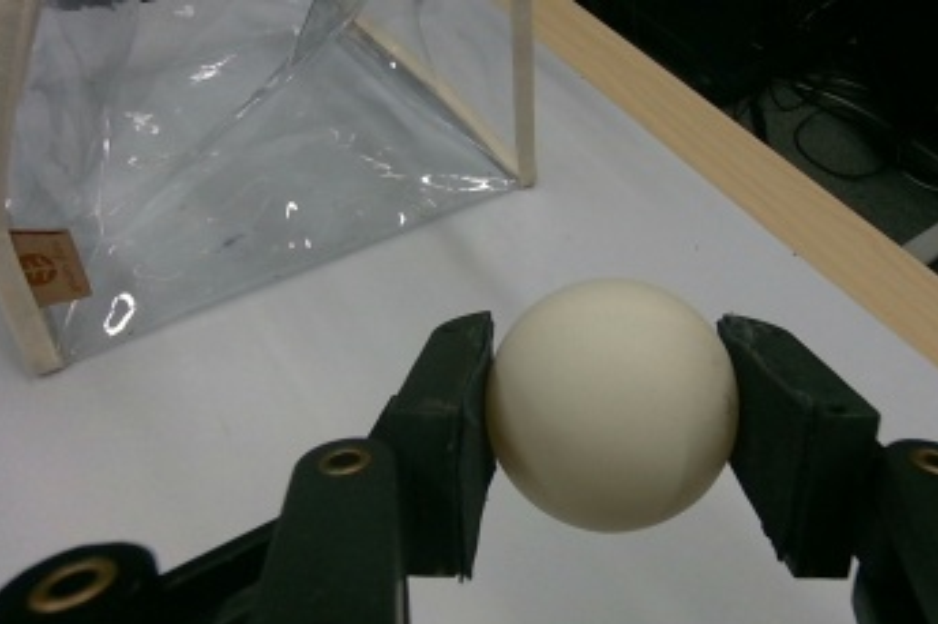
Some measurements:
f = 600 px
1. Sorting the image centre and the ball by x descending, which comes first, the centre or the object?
the object
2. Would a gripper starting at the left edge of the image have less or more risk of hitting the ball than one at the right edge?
less
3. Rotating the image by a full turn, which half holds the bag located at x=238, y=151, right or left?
left
